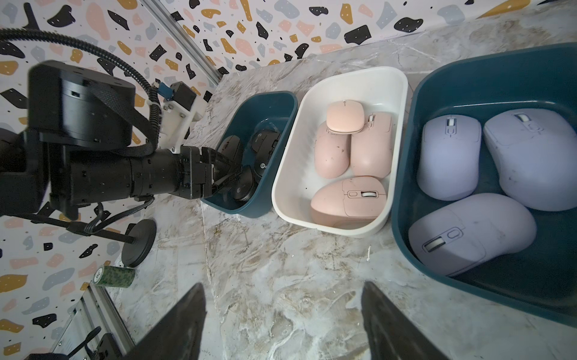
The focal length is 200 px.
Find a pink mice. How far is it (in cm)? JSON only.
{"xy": [371, 146], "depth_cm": 28.7}
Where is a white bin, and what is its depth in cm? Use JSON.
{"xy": [375, 86], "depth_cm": 32.3}
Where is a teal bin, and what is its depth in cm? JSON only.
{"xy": [481, 86], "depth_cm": 25.1}
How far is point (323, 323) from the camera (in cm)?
25.5
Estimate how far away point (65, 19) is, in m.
0.476
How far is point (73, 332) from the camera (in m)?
0.508
